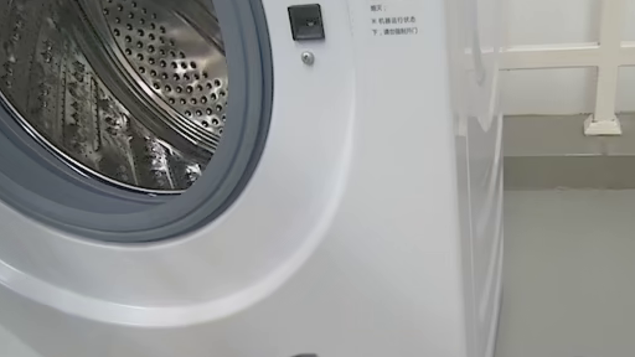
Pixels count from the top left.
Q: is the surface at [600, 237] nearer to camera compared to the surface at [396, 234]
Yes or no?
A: no
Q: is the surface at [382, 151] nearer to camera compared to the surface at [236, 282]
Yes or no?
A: yes
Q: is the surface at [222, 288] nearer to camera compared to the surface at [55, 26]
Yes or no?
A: yes
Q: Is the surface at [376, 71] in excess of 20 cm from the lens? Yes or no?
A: yes
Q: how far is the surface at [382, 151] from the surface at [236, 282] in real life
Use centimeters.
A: about 18.9 cm
